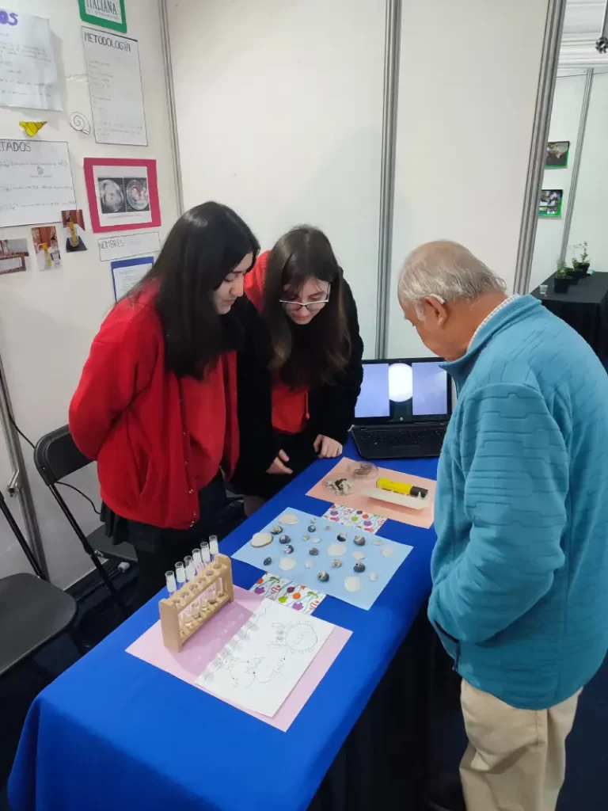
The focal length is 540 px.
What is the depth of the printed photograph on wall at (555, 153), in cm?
530.5
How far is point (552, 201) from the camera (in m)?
5.457
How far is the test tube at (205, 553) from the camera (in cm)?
110.7
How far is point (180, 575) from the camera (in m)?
1.061
